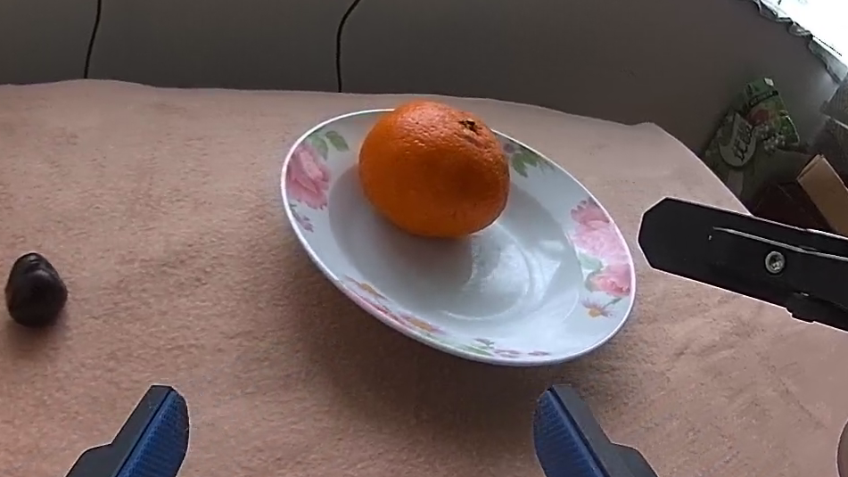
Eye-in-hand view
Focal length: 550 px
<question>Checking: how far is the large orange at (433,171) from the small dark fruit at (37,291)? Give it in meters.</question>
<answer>0.170 meters</answer>
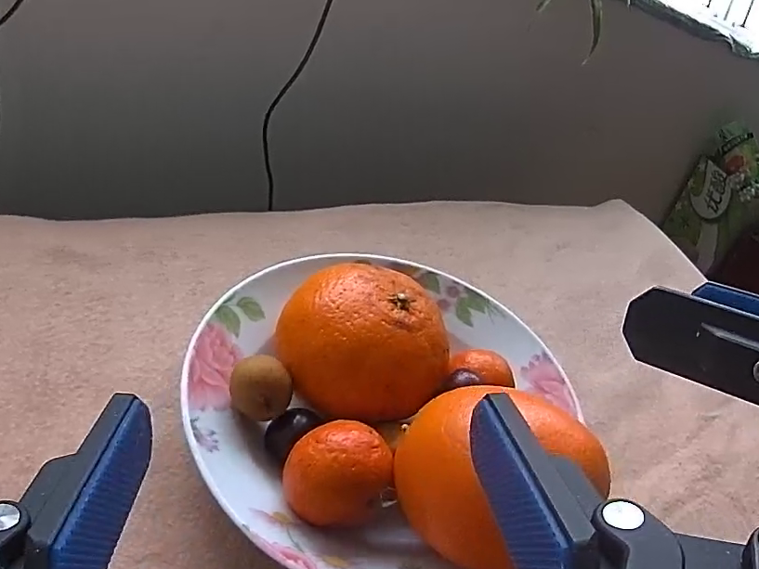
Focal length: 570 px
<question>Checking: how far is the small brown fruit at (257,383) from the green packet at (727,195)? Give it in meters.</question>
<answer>0.801 meters</answer>
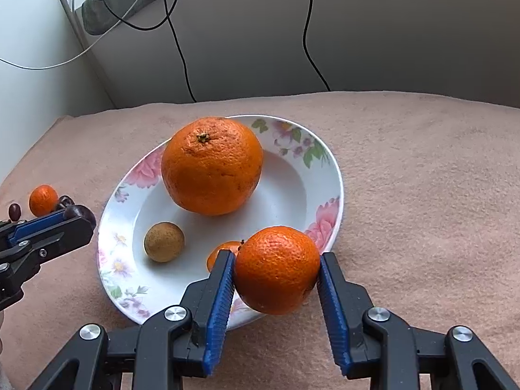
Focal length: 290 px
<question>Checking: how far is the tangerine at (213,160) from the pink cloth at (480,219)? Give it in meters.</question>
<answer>0.182 meters</answer>
